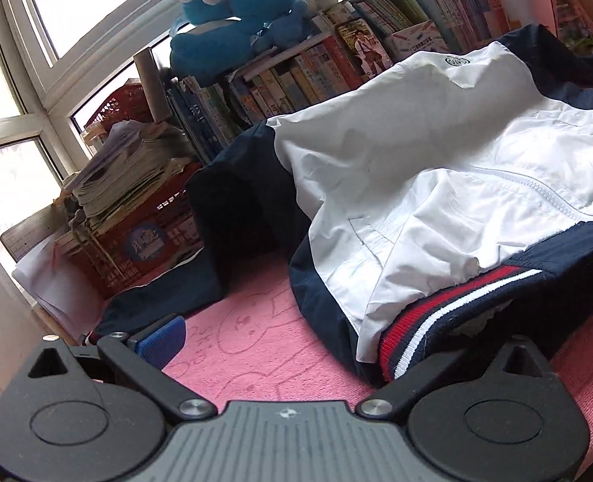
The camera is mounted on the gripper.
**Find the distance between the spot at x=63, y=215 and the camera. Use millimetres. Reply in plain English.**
The camera is 591 millimetres from the spot at x=63, y=215.

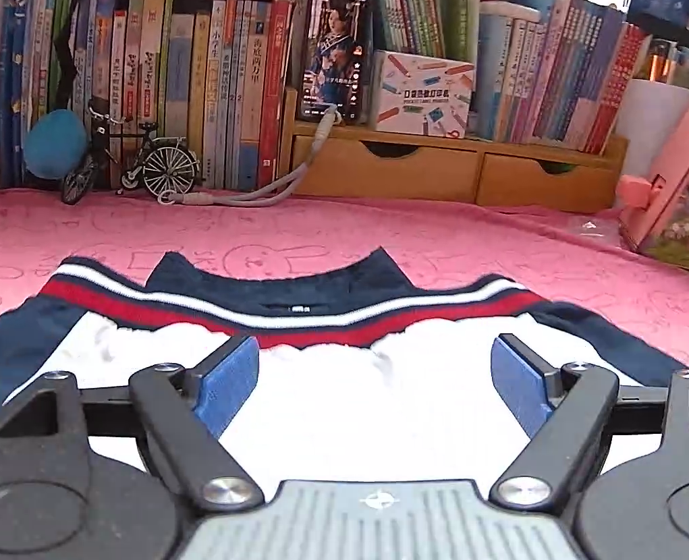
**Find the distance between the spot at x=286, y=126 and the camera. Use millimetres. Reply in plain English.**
The camera is 545 millimetres from the spot at x=286, y=126.

